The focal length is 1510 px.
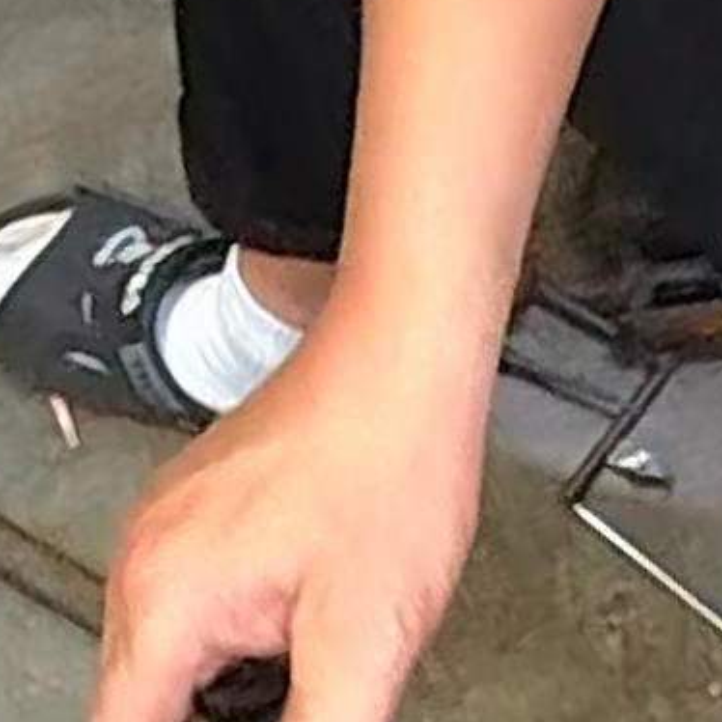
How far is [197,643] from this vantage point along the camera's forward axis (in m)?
0.338

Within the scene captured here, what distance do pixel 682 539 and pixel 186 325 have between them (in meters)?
0.290

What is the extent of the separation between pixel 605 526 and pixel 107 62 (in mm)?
414

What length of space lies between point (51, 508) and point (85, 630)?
0.071 meters

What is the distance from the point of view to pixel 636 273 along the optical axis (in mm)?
858

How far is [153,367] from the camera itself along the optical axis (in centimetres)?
77.7

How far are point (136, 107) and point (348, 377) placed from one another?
623 mm

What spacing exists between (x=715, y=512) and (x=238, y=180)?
0.335 metres

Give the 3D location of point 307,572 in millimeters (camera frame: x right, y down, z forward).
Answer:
(-12, 47, 333)

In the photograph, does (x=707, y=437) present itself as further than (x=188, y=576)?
Yes

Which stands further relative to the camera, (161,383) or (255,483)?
(161,383)

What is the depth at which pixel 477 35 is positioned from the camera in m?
0.348

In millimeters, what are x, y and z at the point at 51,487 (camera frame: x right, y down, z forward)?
(-169, 69, 819)

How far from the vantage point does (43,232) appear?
838mm

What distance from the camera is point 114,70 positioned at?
3.093ft

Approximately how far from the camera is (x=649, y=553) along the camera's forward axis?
0.816 meters

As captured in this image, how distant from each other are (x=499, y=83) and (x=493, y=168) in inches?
0.73

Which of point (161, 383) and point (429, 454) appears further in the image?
point (161, 383)

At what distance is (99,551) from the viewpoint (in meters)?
0.802

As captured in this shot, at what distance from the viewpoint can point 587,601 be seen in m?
0.805

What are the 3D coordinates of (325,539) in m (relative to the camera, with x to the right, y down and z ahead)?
(-0.008, 0.040, 0.333)
